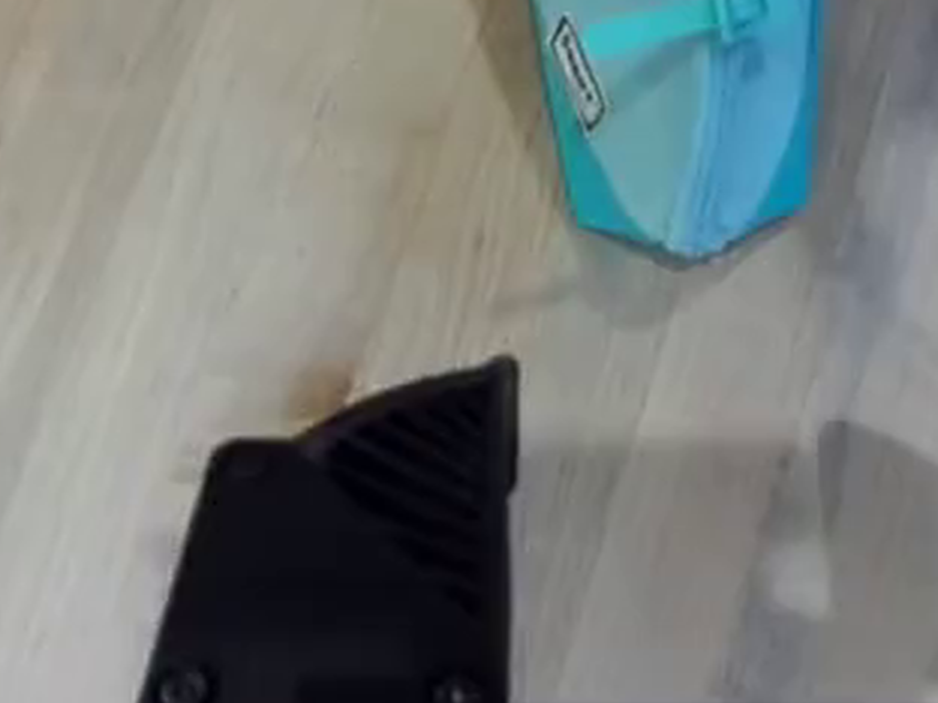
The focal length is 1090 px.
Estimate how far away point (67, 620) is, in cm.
34.2
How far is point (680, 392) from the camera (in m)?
0.354
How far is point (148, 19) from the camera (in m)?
0.385
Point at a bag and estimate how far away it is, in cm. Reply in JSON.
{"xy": [680, 22], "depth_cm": 27.8}
